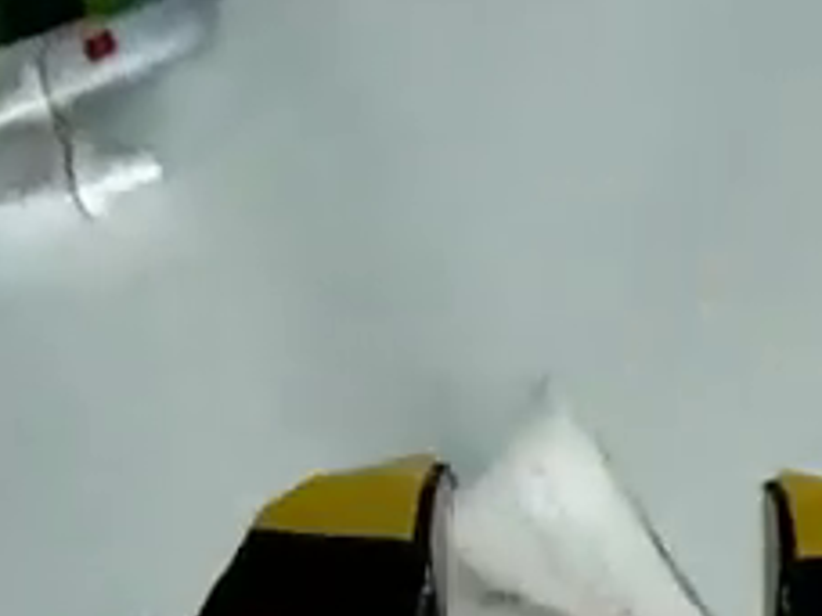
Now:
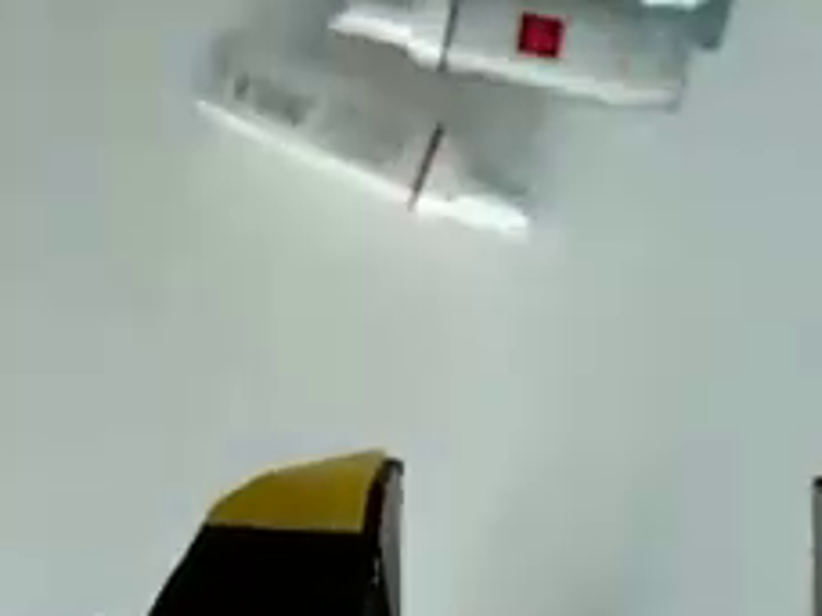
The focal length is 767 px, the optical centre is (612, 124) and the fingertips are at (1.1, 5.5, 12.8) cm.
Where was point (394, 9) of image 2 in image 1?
[9, 97]
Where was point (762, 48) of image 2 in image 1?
out of view
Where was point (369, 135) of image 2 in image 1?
[26, 173]
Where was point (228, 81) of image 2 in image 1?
out of view
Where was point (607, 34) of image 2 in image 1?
[141, 16]
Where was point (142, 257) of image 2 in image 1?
out of view
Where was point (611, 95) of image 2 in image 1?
[171, 50]
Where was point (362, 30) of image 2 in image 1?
out of view
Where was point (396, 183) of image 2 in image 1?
[59, 192]
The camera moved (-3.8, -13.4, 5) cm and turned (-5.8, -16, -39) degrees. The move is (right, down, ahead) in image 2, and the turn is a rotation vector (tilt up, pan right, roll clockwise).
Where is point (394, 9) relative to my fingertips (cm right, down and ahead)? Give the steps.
Same point in image 1: (9, 97)
Lens distortion: too large to triangulate
Depth by eye ~ 24.3 cm
Right of the camera ~ -7.2 cm
Down from the camera ~ -3.8 cm
Offset = (right, down, depth) - fingertips = (-7.2, -3.8, 24.3) - (1.1, 5.5, 12.8) = (-8.3, -9.3, 11.5) cm
Between the fingers? no
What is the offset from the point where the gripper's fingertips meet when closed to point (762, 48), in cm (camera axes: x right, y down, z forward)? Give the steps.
Same point in image 1: out of view, so can't triangulate
Depth by eye ~ 30.4 cm
Right of the camera = (x - centre x) * depth / focal length = (762 - 612) * 30.4 / 767 = 5.9 cm
Down from the camera = (y - centre y) * depth / focal length = (48 - 124) * 30.4 / 767 = -3.0 cm
Offset = (right, down, depth) - fingertips = (5.9, -3.0, 30.4) - (1.1, 5.5, 12.8) = (4.8, -8.5, 17.6) cm
Between the fingers? no
